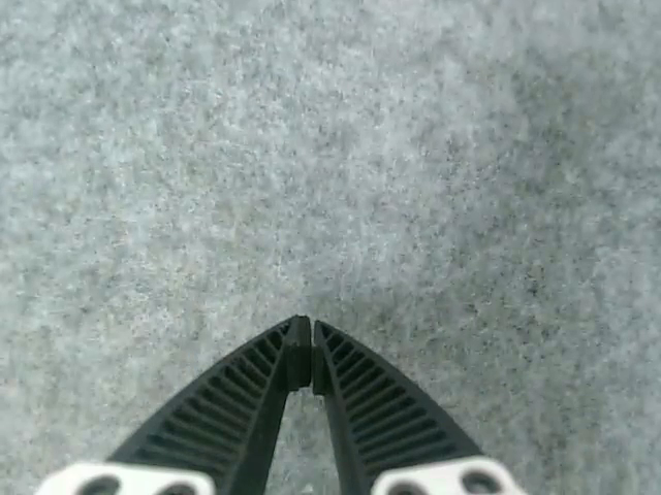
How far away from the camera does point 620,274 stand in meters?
0.14

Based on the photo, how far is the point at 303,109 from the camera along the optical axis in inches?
5.63

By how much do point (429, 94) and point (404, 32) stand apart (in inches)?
0.84

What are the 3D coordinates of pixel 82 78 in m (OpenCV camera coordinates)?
(-0.078, -0.051, 0.141)

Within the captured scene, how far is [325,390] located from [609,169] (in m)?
0.11

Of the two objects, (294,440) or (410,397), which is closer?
(410,397)

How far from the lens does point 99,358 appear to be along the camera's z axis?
0.437ft

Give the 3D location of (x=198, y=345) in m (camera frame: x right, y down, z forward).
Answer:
(-0.041, 0.028, 0.135)

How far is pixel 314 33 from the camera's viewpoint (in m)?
0.14

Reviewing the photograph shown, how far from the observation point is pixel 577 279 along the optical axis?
0.468 ft

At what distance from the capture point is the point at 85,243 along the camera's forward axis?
13.6 centimetres

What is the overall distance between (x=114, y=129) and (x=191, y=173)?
27 mm

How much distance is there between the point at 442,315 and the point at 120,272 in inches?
3.76

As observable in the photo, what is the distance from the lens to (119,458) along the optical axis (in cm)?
7.7

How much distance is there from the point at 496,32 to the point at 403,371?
110 millimetres

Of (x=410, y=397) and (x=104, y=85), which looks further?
(x=104, y=85)

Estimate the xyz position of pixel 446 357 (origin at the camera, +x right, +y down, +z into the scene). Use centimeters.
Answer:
(3.1, 3.3, 13.9)

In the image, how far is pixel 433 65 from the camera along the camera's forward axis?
0.480ft

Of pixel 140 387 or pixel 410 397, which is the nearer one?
pixel 410 397

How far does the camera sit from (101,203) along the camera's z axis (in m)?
0.14

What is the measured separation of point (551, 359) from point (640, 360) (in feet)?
0.09
